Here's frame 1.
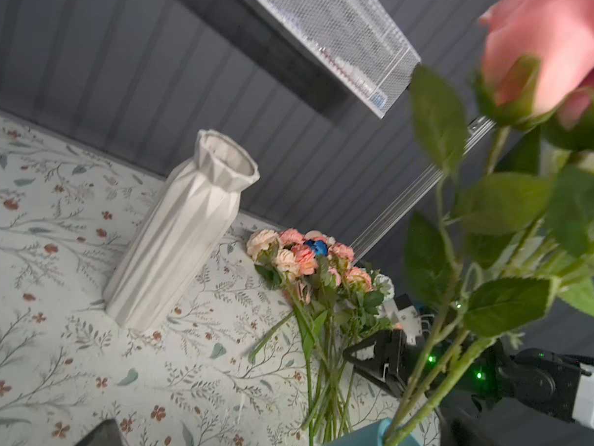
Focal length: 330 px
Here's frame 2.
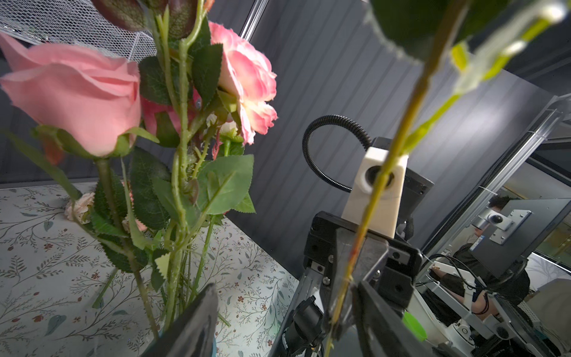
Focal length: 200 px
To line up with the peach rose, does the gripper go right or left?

left

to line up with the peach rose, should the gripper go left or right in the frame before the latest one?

right

